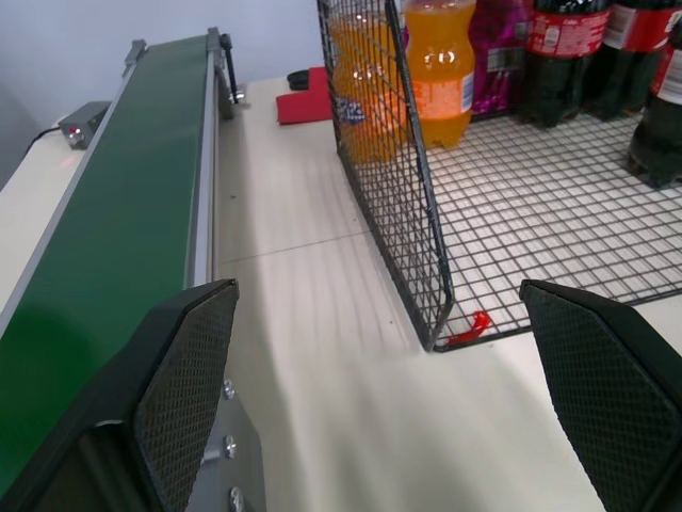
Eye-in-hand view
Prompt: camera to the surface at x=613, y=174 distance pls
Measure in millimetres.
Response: ~344 mm

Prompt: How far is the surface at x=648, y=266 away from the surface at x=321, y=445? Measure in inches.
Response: ~9.0 in

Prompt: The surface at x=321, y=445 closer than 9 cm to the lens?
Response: no

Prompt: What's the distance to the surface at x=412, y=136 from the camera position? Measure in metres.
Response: ~0.184 m

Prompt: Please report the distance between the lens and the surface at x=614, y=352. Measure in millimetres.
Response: ~69 mm

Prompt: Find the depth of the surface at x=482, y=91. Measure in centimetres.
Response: ~43.2 cm

